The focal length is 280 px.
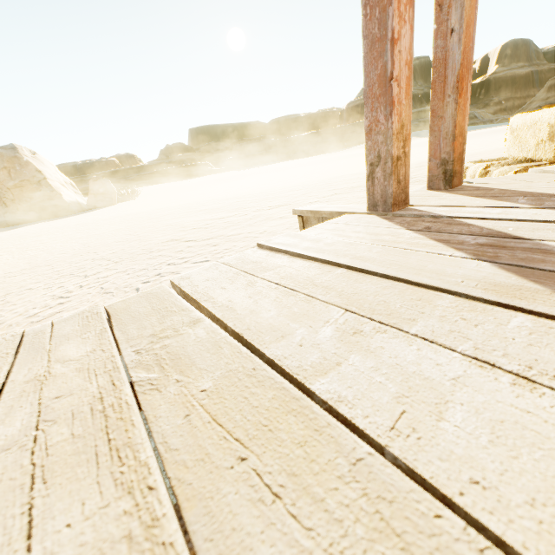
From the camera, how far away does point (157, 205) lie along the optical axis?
11148mm

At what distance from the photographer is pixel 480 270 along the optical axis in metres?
0.78

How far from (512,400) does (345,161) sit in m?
21.9

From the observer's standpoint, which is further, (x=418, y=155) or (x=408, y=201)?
(x=418, y=155)

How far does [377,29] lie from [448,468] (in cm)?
175

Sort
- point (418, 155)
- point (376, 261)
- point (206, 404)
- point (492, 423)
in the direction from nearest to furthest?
1. point (492, 423)
2. point (206, 404)
3. point (376, 261)
4. point (418, 155)

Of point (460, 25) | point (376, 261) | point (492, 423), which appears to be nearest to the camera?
point (492, 423)

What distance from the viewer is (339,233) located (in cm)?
138

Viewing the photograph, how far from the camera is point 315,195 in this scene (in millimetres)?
6062

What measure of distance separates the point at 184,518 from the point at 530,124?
3.74 m

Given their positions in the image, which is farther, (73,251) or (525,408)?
(73,251)

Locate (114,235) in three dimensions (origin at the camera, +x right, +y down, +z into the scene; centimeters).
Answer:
(-322, -83, 550)

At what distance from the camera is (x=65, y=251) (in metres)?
4.69

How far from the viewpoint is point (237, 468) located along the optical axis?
1.28 feet

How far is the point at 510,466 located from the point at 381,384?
181mm

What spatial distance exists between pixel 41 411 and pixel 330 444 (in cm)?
57

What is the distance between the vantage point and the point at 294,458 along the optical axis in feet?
1.27

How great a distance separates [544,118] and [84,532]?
3.67 m

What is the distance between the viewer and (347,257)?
3.38 ft

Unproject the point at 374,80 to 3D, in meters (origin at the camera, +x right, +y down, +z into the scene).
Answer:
(0.50, -1.01, 1.42)

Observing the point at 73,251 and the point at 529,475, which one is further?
the point at 73,251

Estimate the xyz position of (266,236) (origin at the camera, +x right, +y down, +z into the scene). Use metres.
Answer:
(-0.13, -0.50, 3.39)

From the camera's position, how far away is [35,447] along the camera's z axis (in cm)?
47
